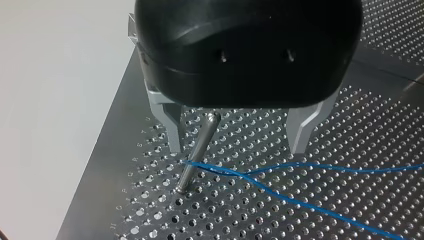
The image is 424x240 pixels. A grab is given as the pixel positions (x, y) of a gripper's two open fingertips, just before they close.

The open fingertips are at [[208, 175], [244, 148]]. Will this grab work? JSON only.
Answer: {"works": false, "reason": "misses"}

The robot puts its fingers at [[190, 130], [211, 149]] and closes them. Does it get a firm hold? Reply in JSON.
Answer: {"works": true}

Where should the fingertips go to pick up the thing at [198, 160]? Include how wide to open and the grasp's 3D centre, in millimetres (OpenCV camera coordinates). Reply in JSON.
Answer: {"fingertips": [[193, 119], [215, 153]], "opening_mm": 36, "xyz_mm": [-9, 6, 259]}

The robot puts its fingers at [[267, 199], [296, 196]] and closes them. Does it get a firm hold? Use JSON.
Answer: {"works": false, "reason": "slips"}

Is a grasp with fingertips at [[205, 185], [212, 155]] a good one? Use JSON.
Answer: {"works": false, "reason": "off_balance"}

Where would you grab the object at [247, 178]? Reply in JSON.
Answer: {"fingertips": [[260, 211], [268, 170]]}

